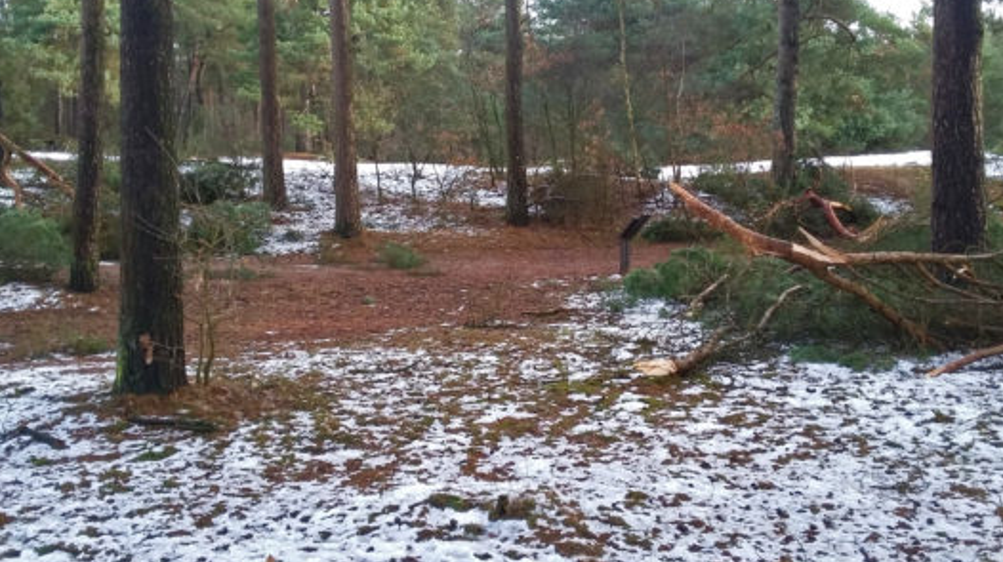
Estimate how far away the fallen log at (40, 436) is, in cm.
453.5
